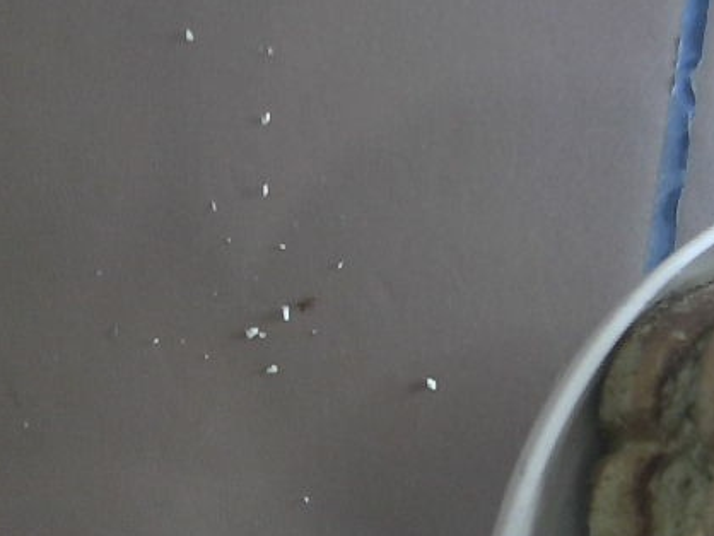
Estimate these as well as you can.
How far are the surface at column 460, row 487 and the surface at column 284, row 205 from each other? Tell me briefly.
96 mm or so.
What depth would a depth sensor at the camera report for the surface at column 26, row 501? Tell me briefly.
It's 205 mm away.
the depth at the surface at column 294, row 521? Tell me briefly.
I'd say 221 mm.
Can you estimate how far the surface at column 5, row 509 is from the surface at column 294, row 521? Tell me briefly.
The distance is about 72 mm.
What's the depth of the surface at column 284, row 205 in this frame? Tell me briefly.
Around 220 mm.
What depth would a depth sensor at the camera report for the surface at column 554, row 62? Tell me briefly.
About 238 mm from the camera.
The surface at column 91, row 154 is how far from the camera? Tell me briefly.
I'd say 208 mm.
